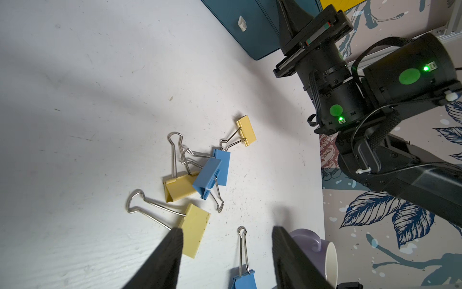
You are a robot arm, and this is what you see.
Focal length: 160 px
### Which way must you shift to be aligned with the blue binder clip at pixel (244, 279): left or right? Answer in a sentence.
Relative to the end effector, the blue binder clip at pixel (244, 279) falls on the right.

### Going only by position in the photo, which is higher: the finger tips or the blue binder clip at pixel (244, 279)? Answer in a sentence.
In the photo, the finger tips appear higher than the blue binder clip at pixel (244, 279).

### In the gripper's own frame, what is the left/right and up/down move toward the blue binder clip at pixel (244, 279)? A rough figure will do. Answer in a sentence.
To center the blue binder clip at pixel (244, 279) on the tool axis, the gripper moves 3 cm right and 22 cm down.

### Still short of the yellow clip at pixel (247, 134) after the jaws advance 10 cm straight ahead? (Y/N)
Y

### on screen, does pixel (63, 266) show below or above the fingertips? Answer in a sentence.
In the picture, pixel (63, 266) is below the fingertips.

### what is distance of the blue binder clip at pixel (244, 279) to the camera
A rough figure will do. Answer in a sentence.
The distance from the camera to the blue binder clip at pixel (244, 279) is 26 cm.

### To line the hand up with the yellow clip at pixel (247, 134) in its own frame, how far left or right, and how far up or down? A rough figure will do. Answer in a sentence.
The alignment correction needed for the yellow clip at pixel (247, 134) in the gripper's frame is 4 cm right and 4 cm down.

